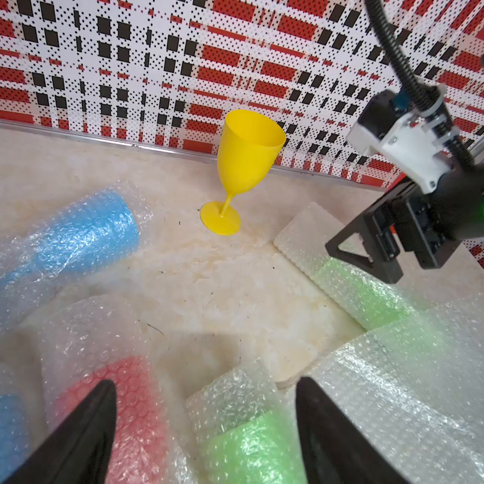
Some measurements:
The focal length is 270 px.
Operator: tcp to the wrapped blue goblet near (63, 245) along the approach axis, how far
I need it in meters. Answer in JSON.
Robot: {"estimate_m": 0.199}
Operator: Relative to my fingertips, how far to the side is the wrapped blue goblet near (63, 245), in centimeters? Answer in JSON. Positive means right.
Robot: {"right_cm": -15.2}
